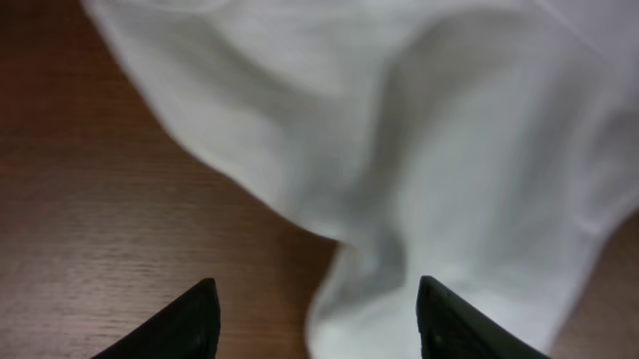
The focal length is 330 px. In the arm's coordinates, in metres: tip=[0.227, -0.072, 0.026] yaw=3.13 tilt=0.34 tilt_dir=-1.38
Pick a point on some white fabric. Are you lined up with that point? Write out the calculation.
White fabric: pixel (420, 121)
Going straight down, the gripper lands at: (325, 250)
Gap right in the picture: about 0.035 m
Gap up in the picture: about 0.053 m
Picture right, in the arm's axes = (cos(yaw), sin(yaw)) = (cos(3.13), sin(3.13)) = (-1.000, 0.012)
Picture up, in the arm's axes = (-sin(yaw), cos(yaw)) = (-0.012, -1.000)
Move = gap right * picture right + gap up * picture up = 0.035 * (-1.000, 0.012) + 0.053 * (-0.012, -1.000) = (-0.036, -0.053) m
Target = tip + move = (0.227, -0.072) + (-0.036, -0.053) = (0.191, -0.125) m
Length of the move = sqrt((-0.036)^2 + (-0.053)^2) = 0.064 m
Lined up (within 0.02 m)? 0.064 >= 0.02, so no
